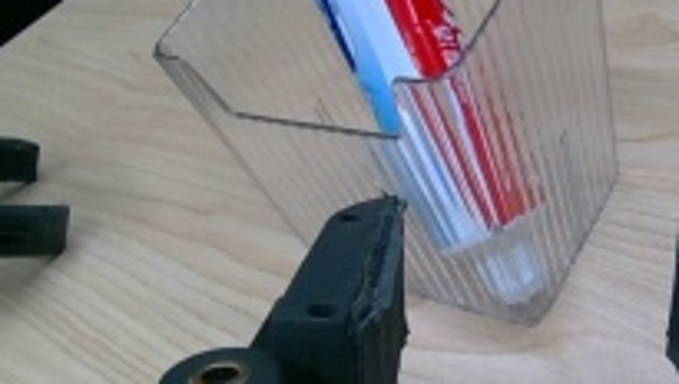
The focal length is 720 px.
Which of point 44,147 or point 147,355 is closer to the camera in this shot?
point 147,355

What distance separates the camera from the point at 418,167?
18.8 centimetres

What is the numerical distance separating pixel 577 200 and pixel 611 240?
0.024m

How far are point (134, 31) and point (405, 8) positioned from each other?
1.181 ft

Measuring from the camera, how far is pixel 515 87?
0.587 feet

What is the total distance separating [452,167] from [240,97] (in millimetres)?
95

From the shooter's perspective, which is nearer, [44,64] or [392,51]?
[392,51]

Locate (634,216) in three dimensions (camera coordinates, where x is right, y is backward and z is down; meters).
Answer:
(0.104, -0.241, 0.008)

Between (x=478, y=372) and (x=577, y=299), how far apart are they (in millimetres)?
41

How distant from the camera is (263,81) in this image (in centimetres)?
25.9

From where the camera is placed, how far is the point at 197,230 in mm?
342

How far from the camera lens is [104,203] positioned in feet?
1.280

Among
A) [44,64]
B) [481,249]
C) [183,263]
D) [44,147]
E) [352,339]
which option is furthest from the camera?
[44,64]

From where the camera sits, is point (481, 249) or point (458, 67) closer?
point (458, 67)

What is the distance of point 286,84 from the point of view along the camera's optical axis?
26.7 cm

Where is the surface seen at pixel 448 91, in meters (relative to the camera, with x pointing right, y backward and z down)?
(0.025, -0.161, -0.023)

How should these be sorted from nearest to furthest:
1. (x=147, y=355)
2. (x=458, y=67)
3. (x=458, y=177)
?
(x=458, y=67)
(x=458, y=177)
(x=147, y=355)

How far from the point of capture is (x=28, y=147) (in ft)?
1.393

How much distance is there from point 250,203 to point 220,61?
0.351ft

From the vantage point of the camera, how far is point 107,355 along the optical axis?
30.6 cm

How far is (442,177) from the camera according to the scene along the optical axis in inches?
7.34

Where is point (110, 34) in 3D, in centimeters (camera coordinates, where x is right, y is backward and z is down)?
(-15.4, -54.5, -10.8)

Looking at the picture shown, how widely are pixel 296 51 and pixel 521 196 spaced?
0.110 metres
